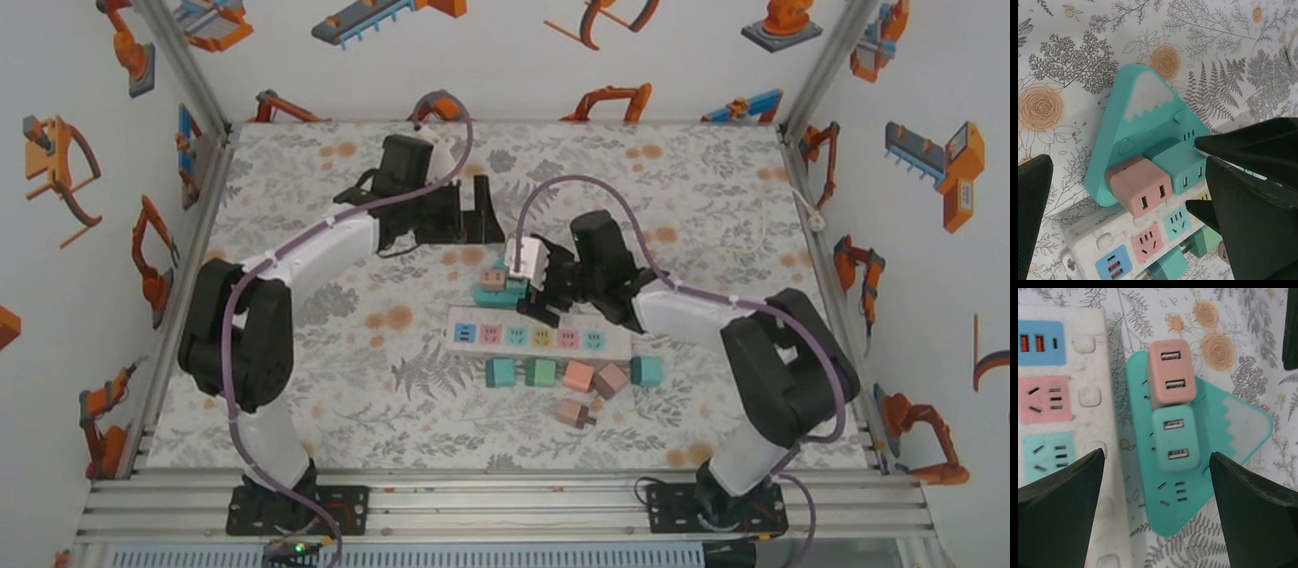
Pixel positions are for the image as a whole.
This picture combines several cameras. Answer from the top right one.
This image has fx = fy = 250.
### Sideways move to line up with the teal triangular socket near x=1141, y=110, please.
right 1.2 centimetres

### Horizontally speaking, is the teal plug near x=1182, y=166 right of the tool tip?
yes

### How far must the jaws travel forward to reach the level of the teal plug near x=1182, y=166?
3.0 centimetres

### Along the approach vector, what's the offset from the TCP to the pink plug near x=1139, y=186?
1.0 centimetres

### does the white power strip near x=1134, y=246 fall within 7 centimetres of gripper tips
no

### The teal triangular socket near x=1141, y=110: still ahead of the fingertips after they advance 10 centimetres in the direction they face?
no

